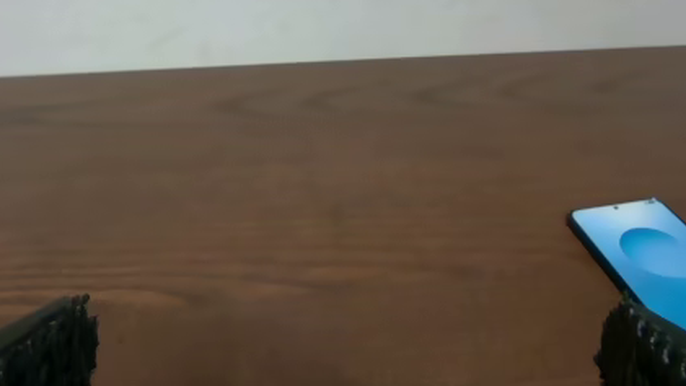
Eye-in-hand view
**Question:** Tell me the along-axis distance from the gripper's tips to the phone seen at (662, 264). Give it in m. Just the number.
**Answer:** 0.191

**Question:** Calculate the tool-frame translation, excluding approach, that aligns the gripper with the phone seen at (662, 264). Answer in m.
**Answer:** right by 0.193 / down by 0.141

